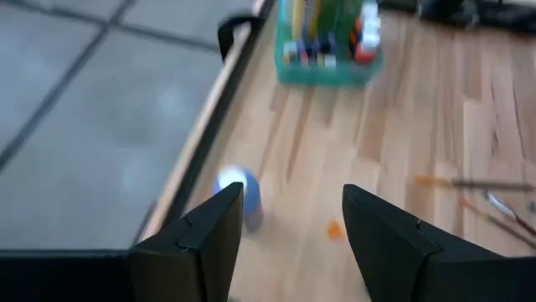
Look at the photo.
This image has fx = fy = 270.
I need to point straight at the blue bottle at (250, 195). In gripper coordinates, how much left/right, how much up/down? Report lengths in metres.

The alignment correction needed for the blue bottle at (250, 195) in the gripper frame is 0.030 metres to the left and 0.080 metres down.

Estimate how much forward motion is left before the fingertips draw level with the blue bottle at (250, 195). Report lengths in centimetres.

The axial distance from the jaws to the blue bottle at (250, 195) is 14.9 centimetres.

